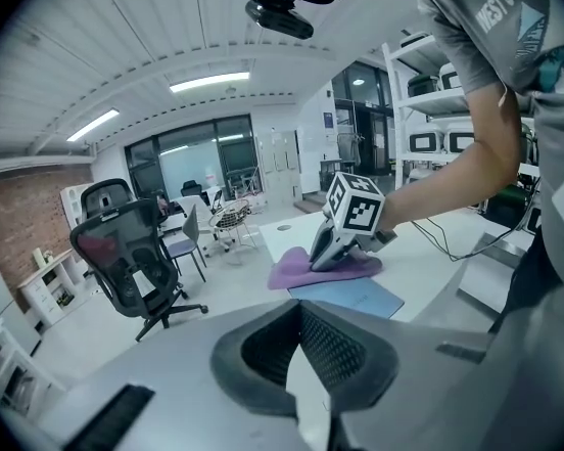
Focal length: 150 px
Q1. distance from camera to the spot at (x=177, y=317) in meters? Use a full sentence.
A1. The camera depth at the spot at (x=177, y=317) is 1.15 meters.

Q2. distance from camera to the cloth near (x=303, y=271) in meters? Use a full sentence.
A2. The distance from the camera to the cloth near (x=303, y=271) comes out to 0.32 meters.

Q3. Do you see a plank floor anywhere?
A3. no

